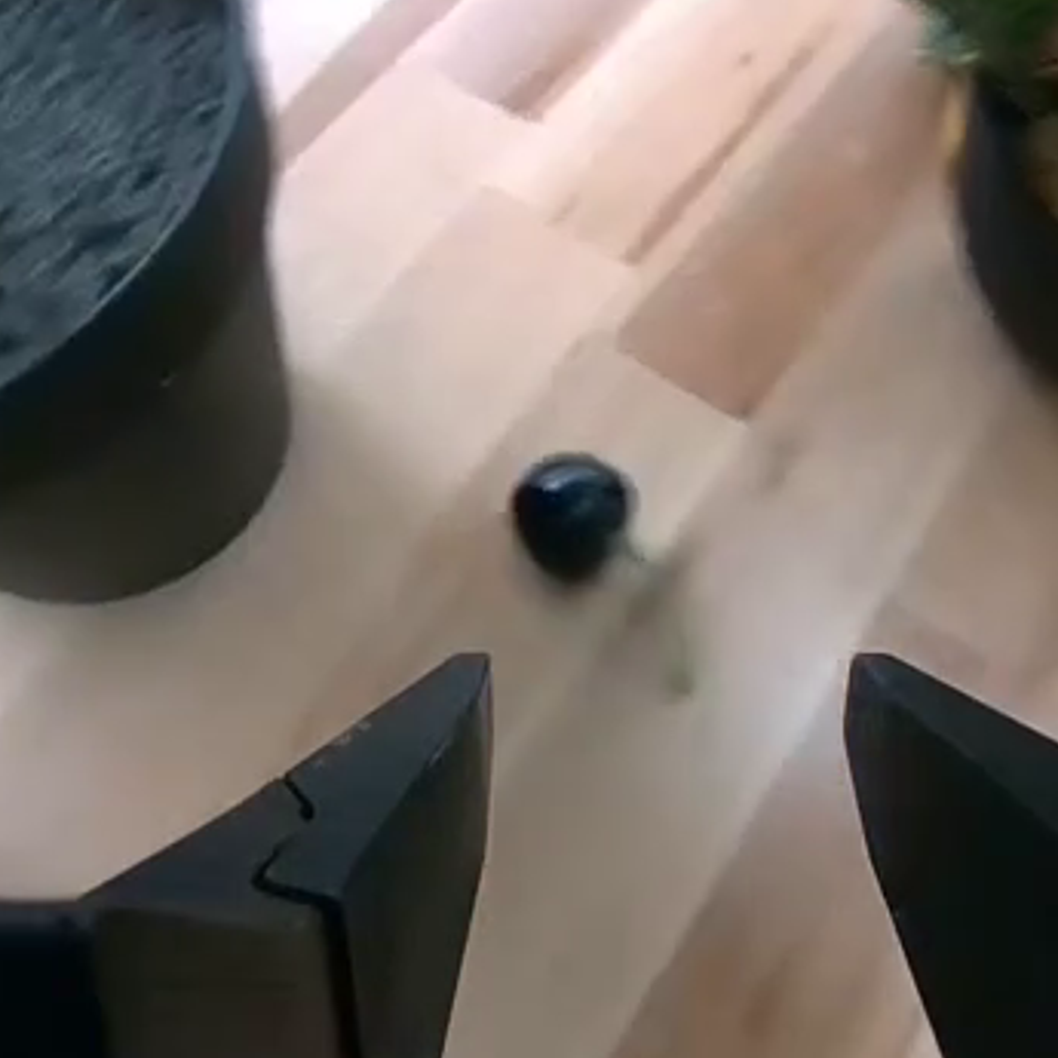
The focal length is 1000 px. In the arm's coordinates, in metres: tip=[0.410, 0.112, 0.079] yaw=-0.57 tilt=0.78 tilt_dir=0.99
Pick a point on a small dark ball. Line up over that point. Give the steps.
Small dark ball: pixel (568, 510)
Going straight down, the gripper lands at: (646, 826)
Error right in the picture ~ -0.016 m
Error up in the picture ~ 0.058 m
Picture right, in the arm's axes = (cos(yaw), sin(yaw)) = (cos(-0.57), sin(-0.57)) = (0.842, -0.540)
Picture up, in the arm's axes = (-sin(yaw), cos(yaw)) = (0.540, 0.842)
Move = error right * picture right + error up * picture up = -0.016 * (0.842, -0.540) + 0.058 * (0.540, 0.842) = (0.018, 0.057) m
Target = tip + move = (0.410, 0.112) + (0.018, 0.057) = (0.428, 0.169) m
Distance to move = sqrt(0.018**2 + 0.057**2) = 0.060 m
Already lined up (within 0.02 m)? 0.060 >= 0.02, so no
